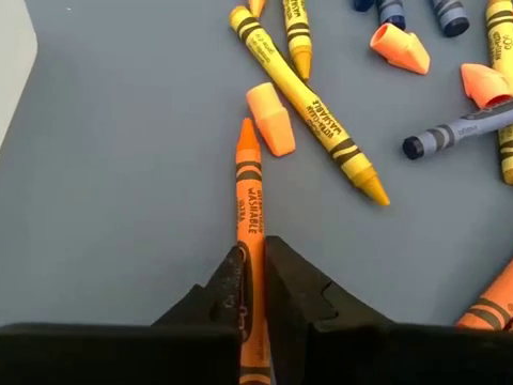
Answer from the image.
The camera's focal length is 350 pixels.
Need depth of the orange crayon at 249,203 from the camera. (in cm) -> Around 10.2 cm.
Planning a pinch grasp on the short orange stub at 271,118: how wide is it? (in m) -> Around 0.011 m across.
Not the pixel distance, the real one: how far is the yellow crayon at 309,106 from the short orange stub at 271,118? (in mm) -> They're about 14 mm apart.
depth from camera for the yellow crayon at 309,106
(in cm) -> The camera is 11.2 cm from the yellow crayon at 309,106.
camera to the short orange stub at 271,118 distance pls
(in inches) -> Somewhere near 4.3 in.
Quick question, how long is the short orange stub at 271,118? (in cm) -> That's around 2.4 cm.
